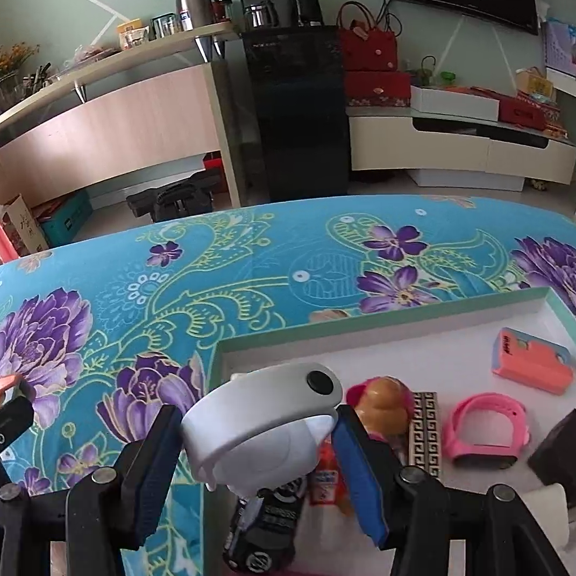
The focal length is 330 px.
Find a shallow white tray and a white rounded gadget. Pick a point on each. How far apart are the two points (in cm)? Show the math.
Shallow white tray: pixel (433, 347), depth ≈ 22.1 cm
White rounded gadget: pixel (254, 434), depth ≈ 9.2 cm
Difference in the image plane ≈ 13.5 cm
Depth difference = 22.1 − 9.2 = 12.9 cm
Total distance = √(difference in the image plane² + depth difference²) = √(13.5² + 12.9²) = 18.7 cm
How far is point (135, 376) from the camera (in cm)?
25.8
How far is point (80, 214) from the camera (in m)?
1.509
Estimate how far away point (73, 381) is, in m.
0.261
